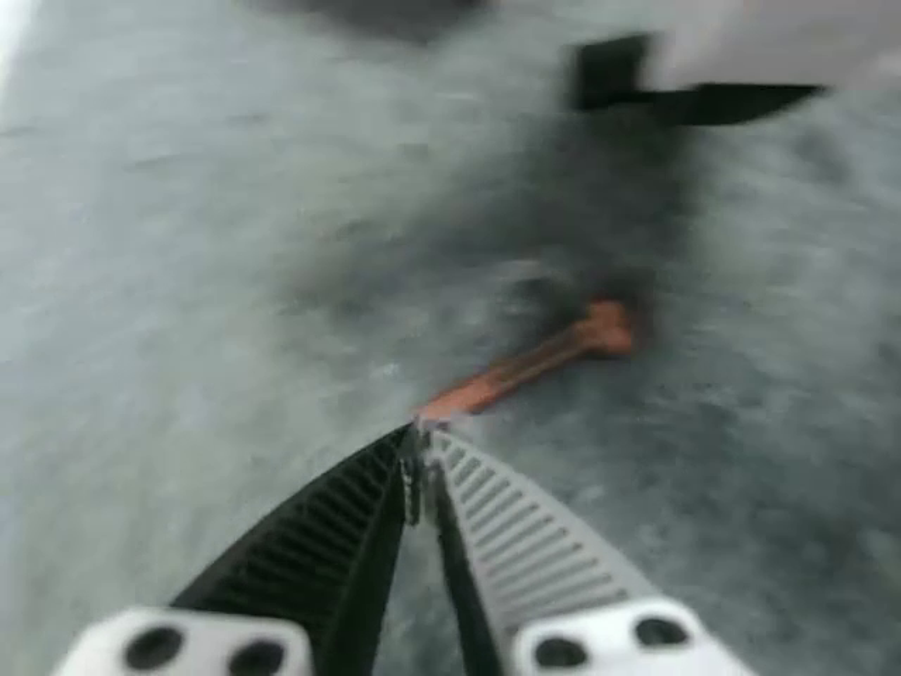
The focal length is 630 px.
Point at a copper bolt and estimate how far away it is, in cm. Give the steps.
Location: (537, 355)
Edges: (437, 394), (629, 319)
Size in pixels = √((629 − 437)² + (394 − 319)²) = 206 px
Actual size ≈ 6.6 cm
Distance from the camera = focal length × actual size ÷ size in pixels = 630 × 6.6 ÷ 206 = 20.2 cm
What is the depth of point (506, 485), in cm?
10.9
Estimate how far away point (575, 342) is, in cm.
19.1
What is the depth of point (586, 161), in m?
0.20
